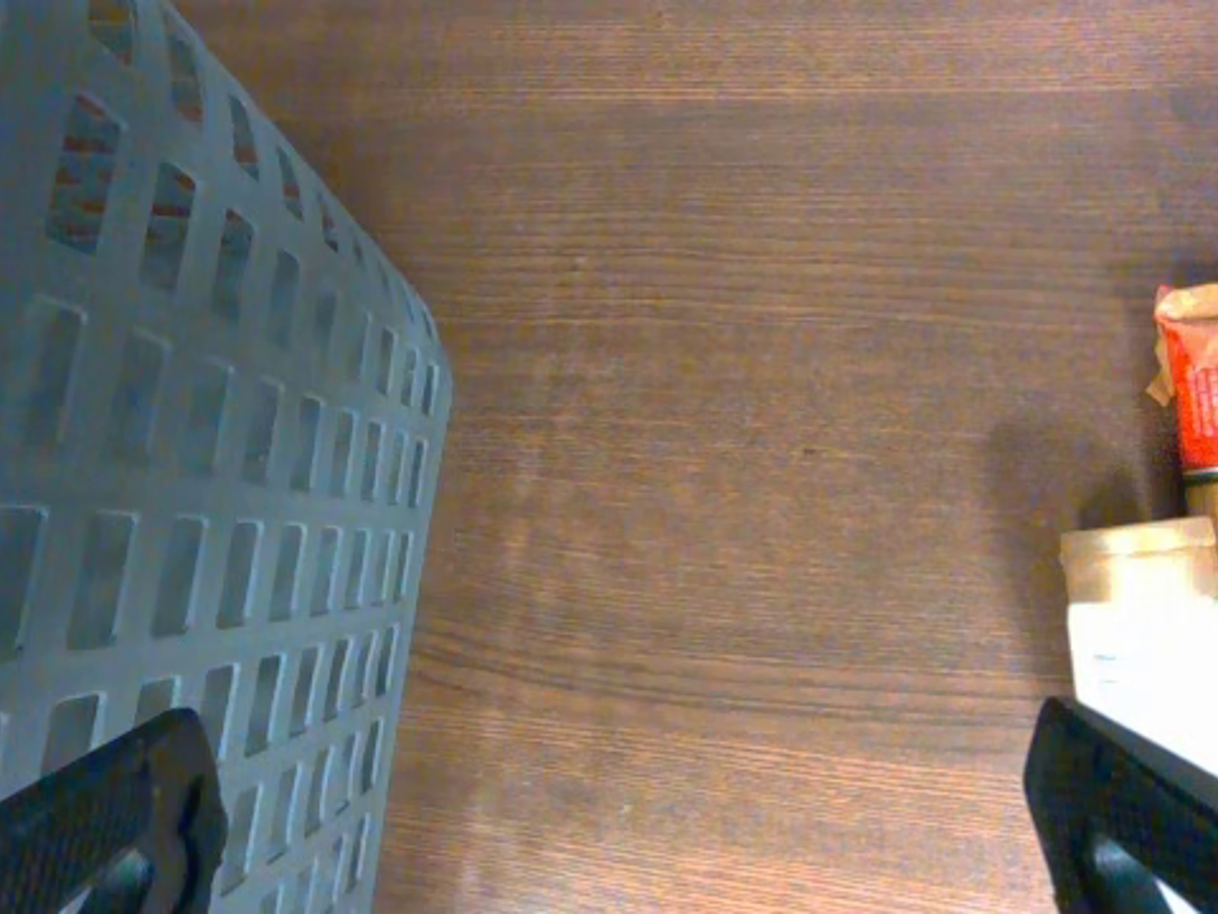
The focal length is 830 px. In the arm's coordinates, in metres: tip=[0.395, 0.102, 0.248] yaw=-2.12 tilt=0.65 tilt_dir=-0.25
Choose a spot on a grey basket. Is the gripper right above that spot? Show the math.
Grey basket: at (143, 531)
Spot straight below the gripper: (755, 636)
Offset right in the image ~ -0.117 m
Offset up in the image ~ 0.030 m
Image right, in the arm's axes = (cos(yaw), sin(yaw)) = (cos(-2.12), sin(-2.12)) = (-0.522, -0.853)
Image up, in the arm's axes = (-sin(yaw), cos(yaw)) = (0.853, -0.522)
Move = offset right * image right + offset up * image up = -0.117 * (-0.522, -0.853) + 0.030 * (0.853, -0.522) = (0.087, 0.084) m
Goal = tip + move = (0.395, 0.102) + (0.087, 0.084) = (0.482, 0.186) m
Length of the move = sqrt(0.087**2 + 0.084**2) = 0.121 m
Lined up (within 0.02 m)? 0.121 >= 0.02, so no
